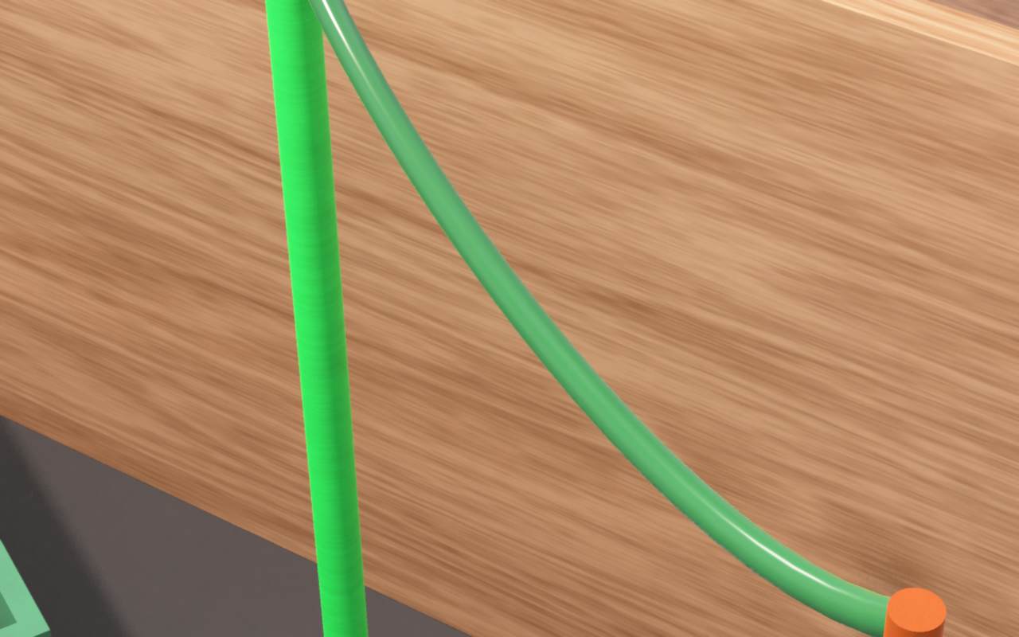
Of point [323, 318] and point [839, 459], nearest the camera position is point [323, 318].
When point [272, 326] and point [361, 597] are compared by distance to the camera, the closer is point [361, 597].
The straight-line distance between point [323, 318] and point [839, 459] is 32 centimeters.
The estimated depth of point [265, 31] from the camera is 115 centimeters.
